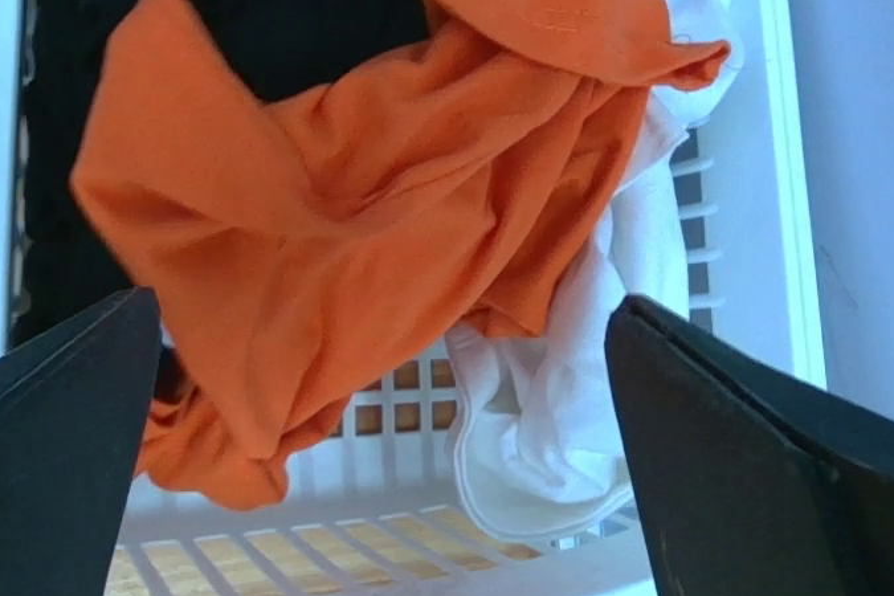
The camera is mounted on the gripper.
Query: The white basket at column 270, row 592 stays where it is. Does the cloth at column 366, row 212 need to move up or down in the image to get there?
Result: down
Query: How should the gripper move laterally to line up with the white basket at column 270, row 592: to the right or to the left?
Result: left
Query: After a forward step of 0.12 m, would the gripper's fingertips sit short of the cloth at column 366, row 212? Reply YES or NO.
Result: NO
